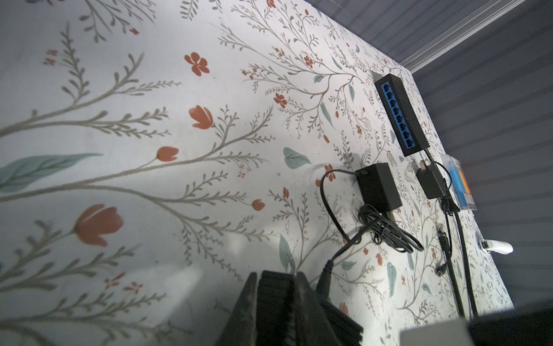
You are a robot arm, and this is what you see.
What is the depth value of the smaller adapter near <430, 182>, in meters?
Maybe 0.344 m.
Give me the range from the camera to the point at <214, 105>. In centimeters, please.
13.5 cm.
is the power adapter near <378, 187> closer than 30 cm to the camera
Yep
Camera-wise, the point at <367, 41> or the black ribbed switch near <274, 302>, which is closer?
The black ribbed switch near <274, 302> is nearer.
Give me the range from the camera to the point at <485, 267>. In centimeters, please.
I'd estimate 46.9 cm.
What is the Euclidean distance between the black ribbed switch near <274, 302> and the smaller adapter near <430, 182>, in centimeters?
They're about 37.4 cm apart.
